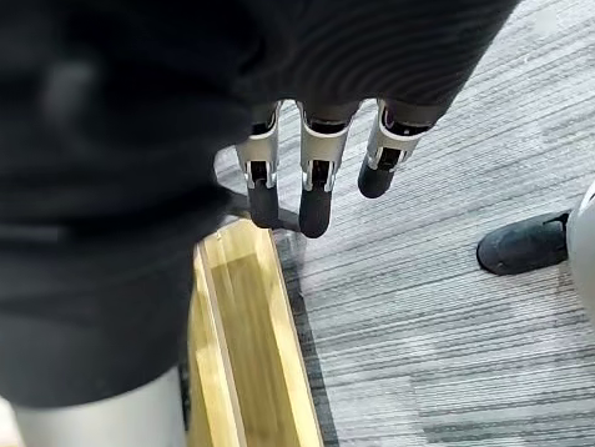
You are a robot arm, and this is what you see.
* **the surface at (201, 401) vs the surface at (136, 279) farther:** the surface at (201, 401)
* **distance between the surface at (136, 279) and the surface at (201, 401):** 0.351 meters
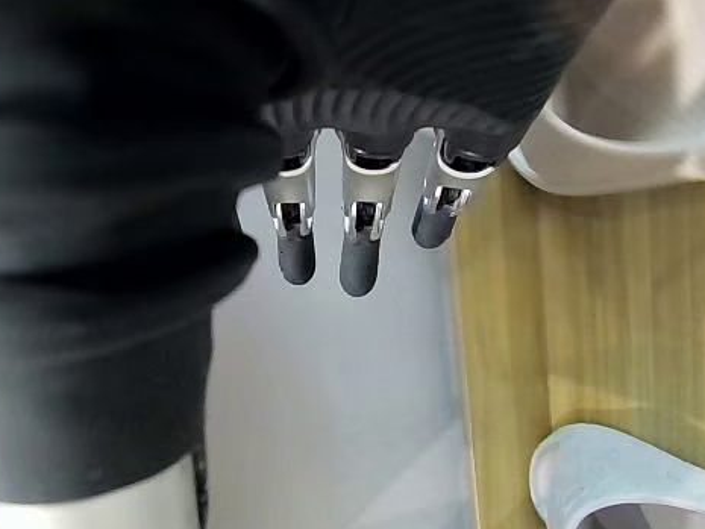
* **the surface at (281, 159) vs the surface at (655, 375) farther:** the surface at (655, 375)
* **distance between the surface at (461, 81) and the surface at (701, 402):** 0.249 meters
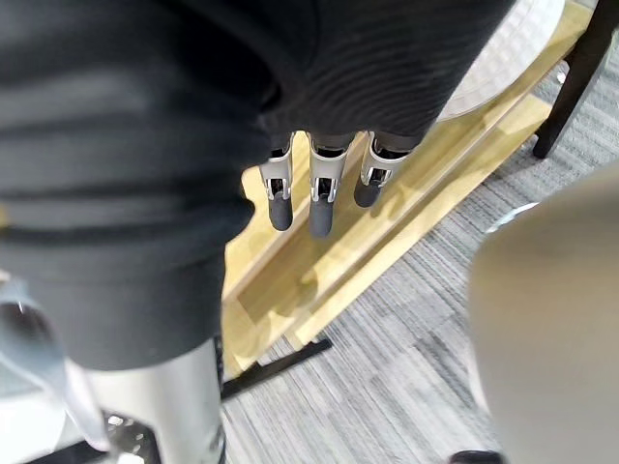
* **the surface at (511, 257) vs the surface at (524, 184) farther:** the surface at (524, 184)
* **distance between the surface at (560, 57) and the surface at (520, 388):** 0.329 meters
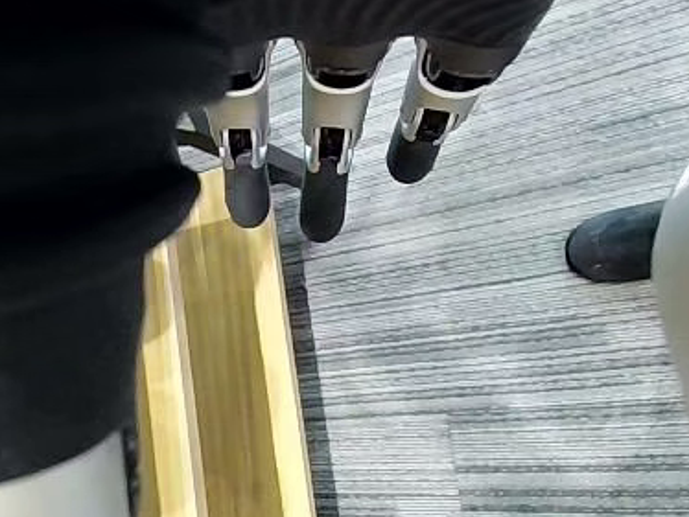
* **the surface at (555, 206) vs the surface at (227, 74) farther:** the surface at (555, 206)
* **distance between the surface at (614, 96) and the surface at (487, 319):** 0.234 meters
